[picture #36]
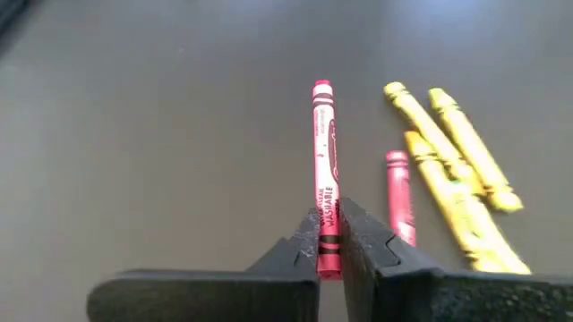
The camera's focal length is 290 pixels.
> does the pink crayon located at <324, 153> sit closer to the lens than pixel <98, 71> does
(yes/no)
Yes.
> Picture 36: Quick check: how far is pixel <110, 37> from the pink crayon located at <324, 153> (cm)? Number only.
25.5
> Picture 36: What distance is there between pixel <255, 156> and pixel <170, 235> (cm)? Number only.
7.0
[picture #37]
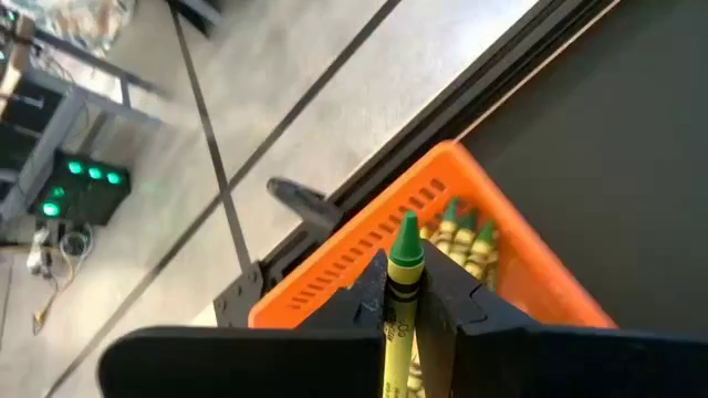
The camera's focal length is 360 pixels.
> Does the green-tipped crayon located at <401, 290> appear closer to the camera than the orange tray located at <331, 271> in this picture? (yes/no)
Yes.
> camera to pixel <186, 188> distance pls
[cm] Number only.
201.4
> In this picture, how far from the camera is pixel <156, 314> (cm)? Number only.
185.7
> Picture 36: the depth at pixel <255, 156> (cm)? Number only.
19.1
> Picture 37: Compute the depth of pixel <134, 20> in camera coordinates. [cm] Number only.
348.5
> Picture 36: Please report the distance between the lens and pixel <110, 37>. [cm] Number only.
26.2
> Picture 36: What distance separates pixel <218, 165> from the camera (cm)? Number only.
19.0
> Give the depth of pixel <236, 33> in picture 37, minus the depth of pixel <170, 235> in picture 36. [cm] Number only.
199.9
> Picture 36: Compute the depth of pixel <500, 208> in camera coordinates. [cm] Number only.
16.3
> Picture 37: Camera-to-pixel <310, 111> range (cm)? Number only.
159.1
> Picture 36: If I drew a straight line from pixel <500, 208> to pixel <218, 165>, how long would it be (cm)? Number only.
17.0
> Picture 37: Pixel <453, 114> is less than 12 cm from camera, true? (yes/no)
No.
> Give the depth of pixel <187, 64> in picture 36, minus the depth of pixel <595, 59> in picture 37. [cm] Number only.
6.2
